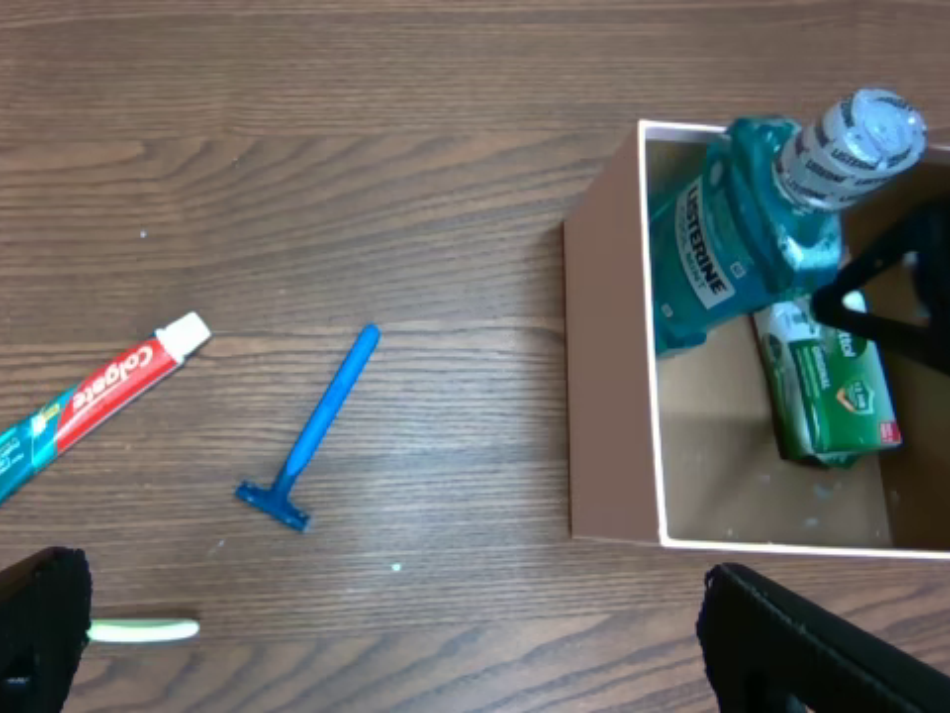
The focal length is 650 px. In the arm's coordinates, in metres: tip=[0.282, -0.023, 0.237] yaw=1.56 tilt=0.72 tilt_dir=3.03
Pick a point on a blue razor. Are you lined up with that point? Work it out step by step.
Blue razor: at (268, 498)
Spot straight below the gripper: (349, 543)
Error right in the picture ~ -0.042 m
Error up in the picture ~ 0.023 m
Picture right, in the arm's axes = (cos(yaw), sin(yaw)) = (cos(1.56), sin(1.56)) = (0.011, 1.000)
Picture up, in the arm's axes = (-sin(yaw), cos(yaw)) = (-1.000, 0.011)
Move = error right * picture right + error up * picture up = -0.042 * (0.011, 1.000) + 0.023 * (-1.000, 0.011) = (-0.023, -0.042) m
Goal = tip + move = (0.282, -0.023) + (-0.023, -0.042) = (0.259, -0.065) m
Distance to move = sqrt((-0.023)**2 + (-0.042)**2) = 0.048 m
Lined up (within 0.02 m)? 0.048 >= 0.02, so no
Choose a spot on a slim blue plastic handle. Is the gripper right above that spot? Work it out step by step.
Slim blue plastic handle: at (361, 353)
Spot straight below the gripper: (349, 543)
Error right in the picture ~ 0.004 m
Error up in the picture ~ 0.099 m
Picture right, in the arm's axes = (cos(yaw), sin(yaw)) = (cos(1.56), sin(1.56)) = (0.011, 1.000)
Picture up, in the arm's axes = (-sin(yaw), cos(yaw)) = (-1.000, 0.011)
Move = error right * picture right + error up * picture up = 0.004 * (0.011, 1.000) + 0.099 * (-1.000, 0.011) = (-0.099, 0.005) m
Goal = tip + move = (0.282, -0.023) + (-0.099, 0.005) = (0.183, -0.018) m
Distance to move = sqrt((-0.099)**2 + 0.005**2) = 0.099 m
Lined up (within 0.02 m)? 0.099 >= 0.02, so no
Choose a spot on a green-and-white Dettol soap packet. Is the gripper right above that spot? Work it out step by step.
Green-and-white Dettol soap packet: at (822, 365)
Spot straight below the gripper: (349, 543)
Error right in the picture ~ 0.253 m
Error up in the picture ~ 0.094 m
Picture right, in the arm's axes = (cos(yaw), sin(yaw)) = (cos(1.56), sin(1.56)) = (0.011, 1.000)
Picture up, in the arm's axes = (-sin(yaw), cos(yaw)) = (-1.000, 0.011)
Move = error right * picture right + error up * picture up = 0.253 * (0.011, 1.000) + 0.094 * (-1.000, 0.011) = (-0.091, 0.254) m
Goal = tip + move = (0.282, -0.023) + (-0.091, 0.254) = (0.191, 0.231) m
Distance to move = sqrt((-0.091)**2 + 0.254**2) = 0.270 m
Lined up (within 0.02 m)? 0.270 >= 0.02, so no
